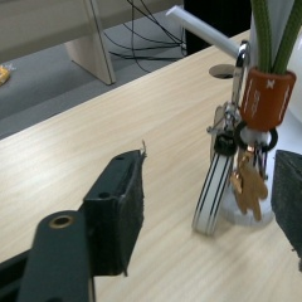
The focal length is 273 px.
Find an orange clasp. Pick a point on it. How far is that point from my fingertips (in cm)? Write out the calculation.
Where the fingertips would meet: pixel (211, 166), depth ~ 11.2 cm
Orange clasp: pixel (262, 94), depth ~ 14.4 cm
Ahead = object depth - fingertip depth = 14.4 - 11.2 = 3.2 cm
Right of the fingertips ~ 3.0 cm
Down from the fingertips ~ -3.6 cm
Straight-line distance = sqrt(ahead**2 + right**2 + down**2) = sqrt(3.2**2 + 3.0**2 + (-3.6)**2) = 5.7 cm
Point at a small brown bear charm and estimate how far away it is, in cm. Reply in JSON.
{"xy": [247, 189], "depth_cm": 18.7}
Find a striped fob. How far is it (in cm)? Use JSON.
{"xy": [209, 191], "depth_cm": 20.4}
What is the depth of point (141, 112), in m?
0.357
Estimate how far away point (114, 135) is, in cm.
32.5
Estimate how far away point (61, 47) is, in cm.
214.7
